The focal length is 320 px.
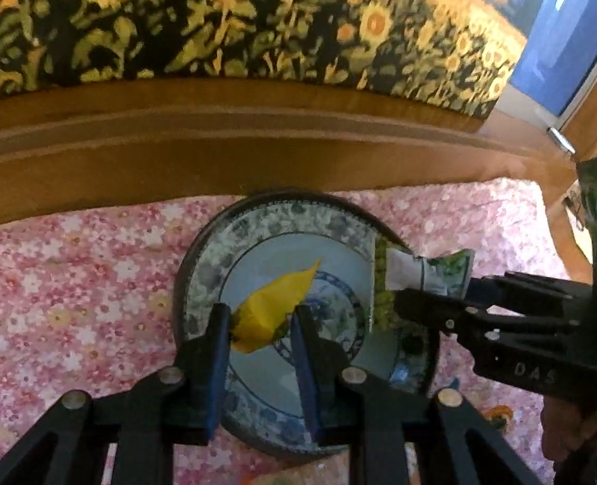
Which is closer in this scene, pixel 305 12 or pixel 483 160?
pixel 305 12

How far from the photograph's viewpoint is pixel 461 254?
18.5cm

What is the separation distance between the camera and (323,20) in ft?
0.55

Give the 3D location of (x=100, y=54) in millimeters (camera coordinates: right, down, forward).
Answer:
(-106, -104, 127)

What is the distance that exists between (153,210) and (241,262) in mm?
63

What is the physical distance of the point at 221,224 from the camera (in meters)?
0.19

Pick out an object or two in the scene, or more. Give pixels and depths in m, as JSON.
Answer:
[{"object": "wooden ledge", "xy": [166, 148], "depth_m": 0.154}, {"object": "sunflower painting", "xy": [192, 12], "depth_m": 0.134}, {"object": "pink floral quilted cloth", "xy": [10, 320], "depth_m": 0.122}]

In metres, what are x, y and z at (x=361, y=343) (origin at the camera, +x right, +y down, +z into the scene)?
(0.042, 0.065, 0.199)

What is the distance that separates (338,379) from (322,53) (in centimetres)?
19.5

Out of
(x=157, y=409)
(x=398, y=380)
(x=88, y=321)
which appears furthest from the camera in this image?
(x=398, y=380)

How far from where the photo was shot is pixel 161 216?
0.573 ft

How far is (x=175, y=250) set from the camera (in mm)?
175

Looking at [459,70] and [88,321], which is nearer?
[88,321]

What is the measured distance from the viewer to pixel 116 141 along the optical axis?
0.449 ft

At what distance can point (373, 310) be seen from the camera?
18.6cm

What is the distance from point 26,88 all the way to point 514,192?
52.3 cm

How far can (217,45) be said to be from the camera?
0.16 m

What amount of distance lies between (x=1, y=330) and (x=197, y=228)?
13.9 centimetres
